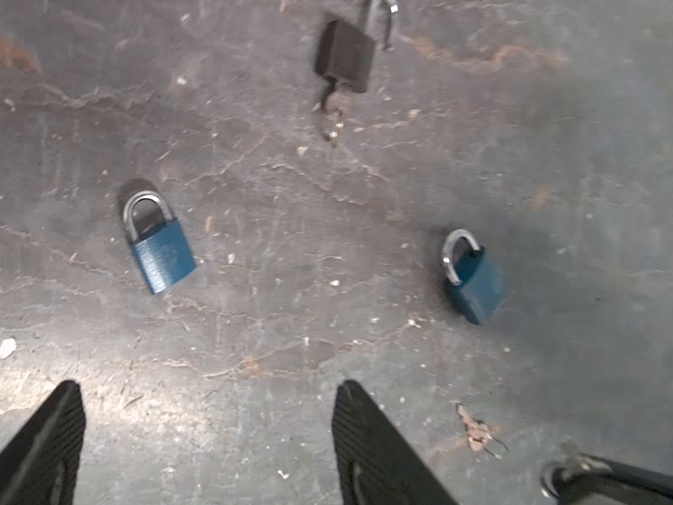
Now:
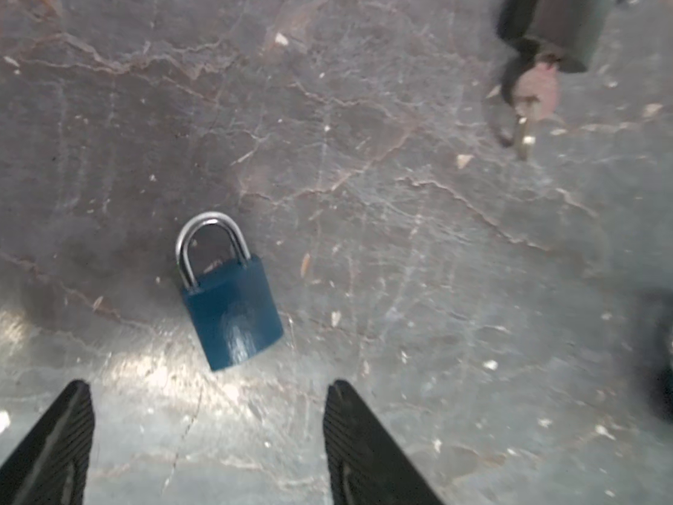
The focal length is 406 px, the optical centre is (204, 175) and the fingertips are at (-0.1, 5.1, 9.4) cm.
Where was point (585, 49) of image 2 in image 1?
[363, 79]
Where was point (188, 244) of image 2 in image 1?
[131, 212]
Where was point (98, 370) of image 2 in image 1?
[75, 304]
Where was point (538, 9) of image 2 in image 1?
[331, 57]
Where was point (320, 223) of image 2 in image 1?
[216, 195]
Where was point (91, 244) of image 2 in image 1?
[67, 218]
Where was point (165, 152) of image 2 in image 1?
[112, 155]
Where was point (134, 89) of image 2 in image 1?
[90, 116]
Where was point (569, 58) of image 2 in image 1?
[355, 85]
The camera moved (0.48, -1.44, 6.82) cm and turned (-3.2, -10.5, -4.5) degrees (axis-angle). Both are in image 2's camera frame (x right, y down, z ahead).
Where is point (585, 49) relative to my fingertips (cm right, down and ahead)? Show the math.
Match in image 1: (363, 79)
Lens distortion: small
Corrected for the turn = (363, 79) rotated by (3.2, 10.5, 4.5) degrees = (469, 61)
Parallax in x = 469 − 585 = -116 px
Pixels from centre = 469 − 204 = 265 px
Depth = (focal length × move right − pixels from centre × move ahead) ÷ parallax = (406 × 0.48 − 265 × 6.82) ÷ (-116) = (194.88 − 1807.3) ÷ (-116) = -1612.42 ÷ (-116) = 13.9 cm
Right of the camera ≈ 13.1 cm
Down from the camera ≈ -4.1 cm
Offset = (right, down, depth) − fingertips = (13.1, -4.1, 13.9) − (-0.1, 5.1, 9.4) = (13.2, -9.2, 4.5) cm
Between the fingers? no
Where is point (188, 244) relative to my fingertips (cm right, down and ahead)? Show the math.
Match in image 1: (131, 212)
Lens distortion: small
Corrected for the turn = (131, 212) rotated by (3.2, 10.5, 4.5) degrees = (204, 186)
Parallax in y = 186 − 244 = -58 px
Pixels from centre = 186 − 175 = 11 px
Depth = (focal length × move down − pixels from centre × move ahead) ÷ parallax = (406 × (-1.44) − 11 × 6.82) ÷ (-58) = (-584.64 − 75.02) ÷ (-58) = -659.66 ÷ (-58) = 11.4 cm
Right of the camera = (x − centre x) × depth ÷ focal length = (188 − 204) × 11.4 ÷ 406 = -0.4 cm
Down from the camera = (y − centre y) × depth ÷ focal length = (244 − 175) × 11.4 ÷ 406 = 1.9 cm
Offset = (right, down, depth) − fingertips = (-0.4, 1.9, 11.4) − (-0.1, 5.1, 9.4) = (-0.3, -3.2, 2.0) cm
Between the fingers? no
